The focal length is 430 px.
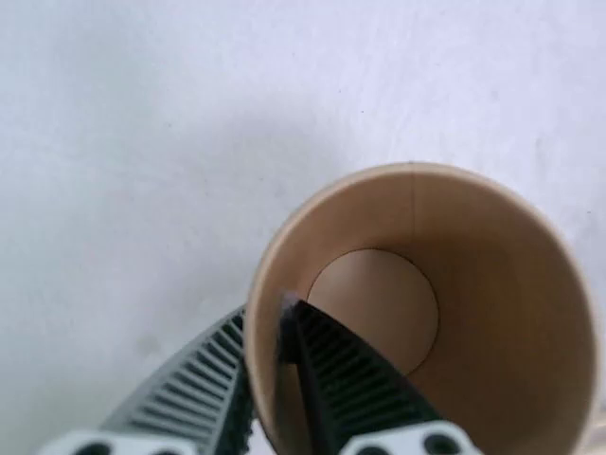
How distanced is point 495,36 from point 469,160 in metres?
0.05

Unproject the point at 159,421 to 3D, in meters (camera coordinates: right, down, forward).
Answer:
(-0.027, 0.036, 0.080)

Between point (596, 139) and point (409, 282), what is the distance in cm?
8.8

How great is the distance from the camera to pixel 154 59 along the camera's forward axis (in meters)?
0.18

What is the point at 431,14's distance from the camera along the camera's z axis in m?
0.17

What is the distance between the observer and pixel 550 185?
0.16 metres

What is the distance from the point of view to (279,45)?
6.87 inches

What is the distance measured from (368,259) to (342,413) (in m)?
0.07

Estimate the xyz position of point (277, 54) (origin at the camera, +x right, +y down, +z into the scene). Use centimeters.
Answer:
(-1.0, -7.0, 17.4)

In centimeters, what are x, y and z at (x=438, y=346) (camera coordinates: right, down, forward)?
(4.6, 4.0, 14.4)

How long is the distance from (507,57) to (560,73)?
0.066 ft

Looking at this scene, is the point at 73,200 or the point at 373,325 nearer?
the point at 373,325

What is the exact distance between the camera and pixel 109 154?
179mm

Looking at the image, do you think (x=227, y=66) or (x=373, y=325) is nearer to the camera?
(x=373, y=325)

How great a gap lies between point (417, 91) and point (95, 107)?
0.13 meters

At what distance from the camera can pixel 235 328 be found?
0.11 m

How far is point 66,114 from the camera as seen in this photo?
18.3 centimetres

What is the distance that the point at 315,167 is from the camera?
0.555ft

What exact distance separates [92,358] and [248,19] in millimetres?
152

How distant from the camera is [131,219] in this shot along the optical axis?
176 mm
